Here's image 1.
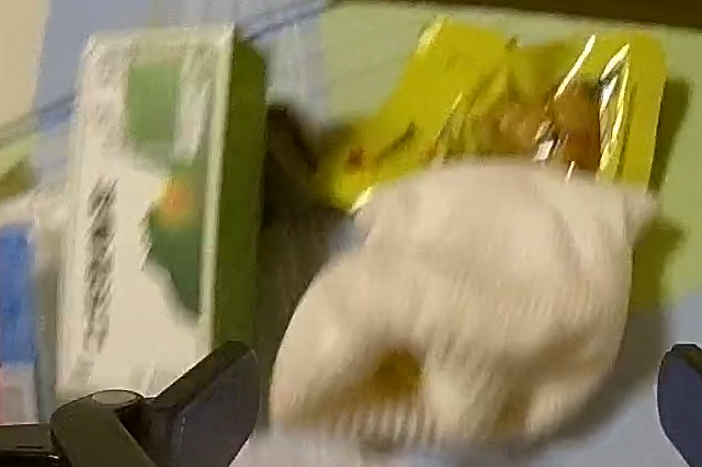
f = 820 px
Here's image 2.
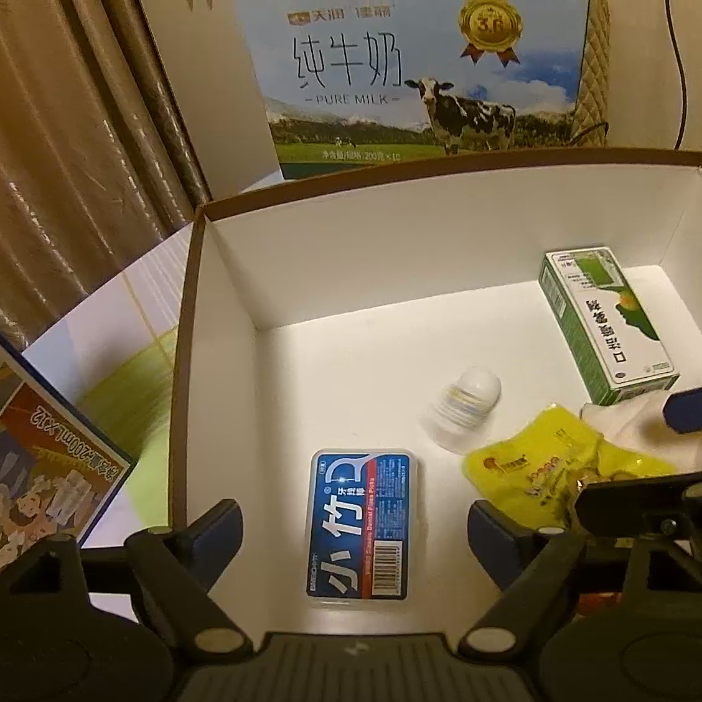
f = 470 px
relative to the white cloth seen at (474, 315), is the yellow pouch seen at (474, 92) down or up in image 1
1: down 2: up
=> 2
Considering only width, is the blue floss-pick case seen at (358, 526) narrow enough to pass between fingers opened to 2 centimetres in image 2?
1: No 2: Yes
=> 1
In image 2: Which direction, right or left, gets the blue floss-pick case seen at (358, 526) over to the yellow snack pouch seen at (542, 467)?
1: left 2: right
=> 2
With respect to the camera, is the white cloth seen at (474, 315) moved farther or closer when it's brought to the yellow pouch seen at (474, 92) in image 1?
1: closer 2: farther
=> 2
